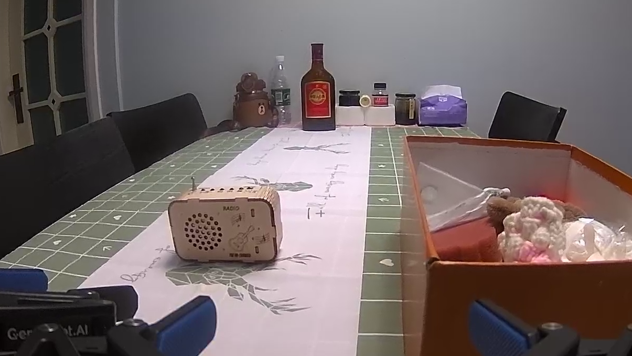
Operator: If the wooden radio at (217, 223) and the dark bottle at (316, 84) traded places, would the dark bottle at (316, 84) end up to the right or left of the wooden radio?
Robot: Left.
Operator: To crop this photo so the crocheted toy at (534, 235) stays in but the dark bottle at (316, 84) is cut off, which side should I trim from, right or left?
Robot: Left.
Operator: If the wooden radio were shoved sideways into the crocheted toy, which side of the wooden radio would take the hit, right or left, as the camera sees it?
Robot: Right.
